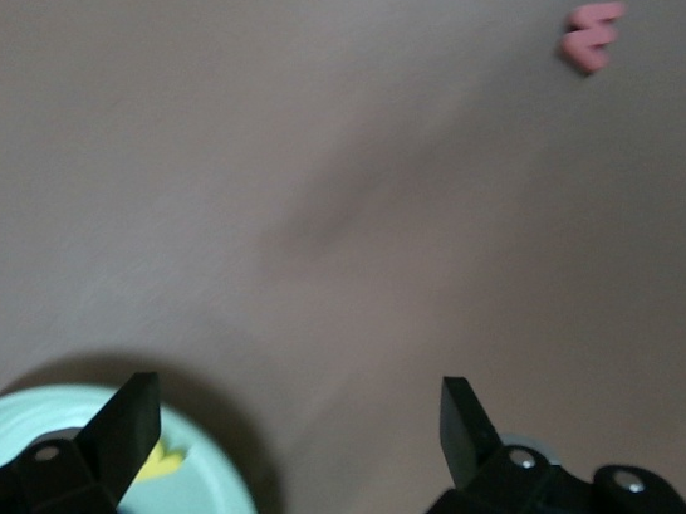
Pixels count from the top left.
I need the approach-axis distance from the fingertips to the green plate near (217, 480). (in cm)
about 10.0 centimetres
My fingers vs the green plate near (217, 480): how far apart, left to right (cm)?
left 5.4 centimetres
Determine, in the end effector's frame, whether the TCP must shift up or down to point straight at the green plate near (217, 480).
down
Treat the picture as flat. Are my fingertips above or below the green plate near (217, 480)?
above
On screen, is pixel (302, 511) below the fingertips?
yes
